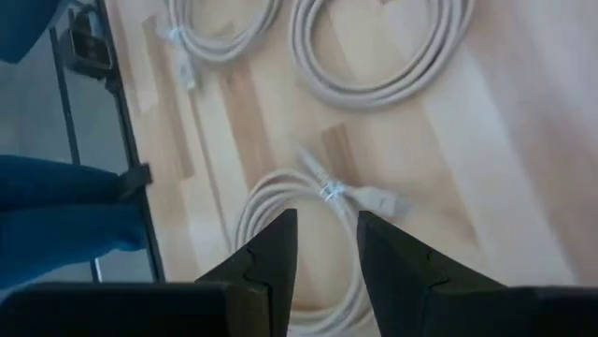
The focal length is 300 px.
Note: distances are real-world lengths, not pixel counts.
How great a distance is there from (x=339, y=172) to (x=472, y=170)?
0.330 ft

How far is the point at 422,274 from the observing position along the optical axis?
0.203 ft

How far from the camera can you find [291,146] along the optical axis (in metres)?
0.281

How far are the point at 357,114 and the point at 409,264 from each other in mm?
202

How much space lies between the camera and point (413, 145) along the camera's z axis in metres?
0.235

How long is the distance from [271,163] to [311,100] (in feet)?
0.229

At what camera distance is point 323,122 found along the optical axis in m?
0.268

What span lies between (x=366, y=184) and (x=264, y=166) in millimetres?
100

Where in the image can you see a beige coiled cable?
(299, 233)

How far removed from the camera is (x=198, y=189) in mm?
327

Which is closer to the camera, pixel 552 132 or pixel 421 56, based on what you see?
pixel 552 132

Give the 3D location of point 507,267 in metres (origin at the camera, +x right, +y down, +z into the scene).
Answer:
(0.144, 0.067, 0.205)

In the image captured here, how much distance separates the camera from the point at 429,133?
23.1 cm

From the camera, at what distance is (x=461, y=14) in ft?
0.738

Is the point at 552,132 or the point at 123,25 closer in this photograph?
the point at 552,132

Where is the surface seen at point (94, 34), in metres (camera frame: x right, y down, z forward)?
(-0.274, -0.181, 0.398)

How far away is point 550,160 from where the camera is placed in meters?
0.198

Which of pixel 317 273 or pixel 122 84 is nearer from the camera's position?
pixel 317 273
